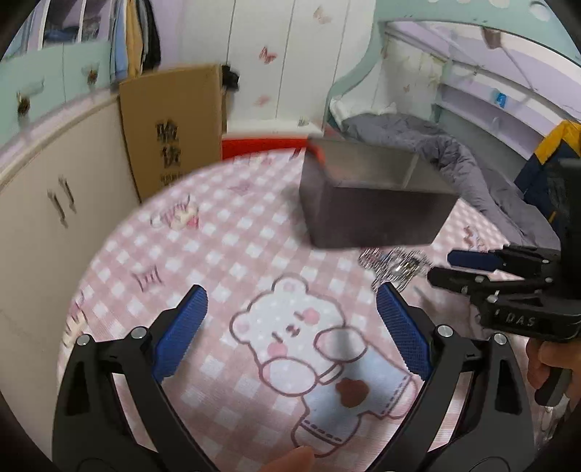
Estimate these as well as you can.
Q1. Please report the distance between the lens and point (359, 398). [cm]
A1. about 10.2 cm

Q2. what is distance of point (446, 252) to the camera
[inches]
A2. about 8.1 in

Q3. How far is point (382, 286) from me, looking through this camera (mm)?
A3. about 108 mm

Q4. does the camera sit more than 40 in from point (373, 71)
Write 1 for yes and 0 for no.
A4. 1

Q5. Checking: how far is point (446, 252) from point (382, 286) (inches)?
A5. about 6.2 in

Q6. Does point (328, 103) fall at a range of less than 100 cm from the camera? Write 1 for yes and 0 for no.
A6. 0

